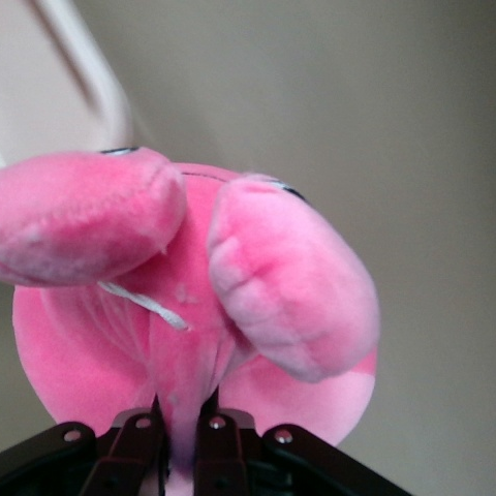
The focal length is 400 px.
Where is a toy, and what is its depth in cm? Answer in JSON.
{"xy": [174, 281], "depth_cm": 13.9}
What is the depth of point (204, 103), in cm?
38.8
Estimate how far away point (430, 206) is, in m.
0.386
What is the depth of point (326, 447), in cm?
10.5
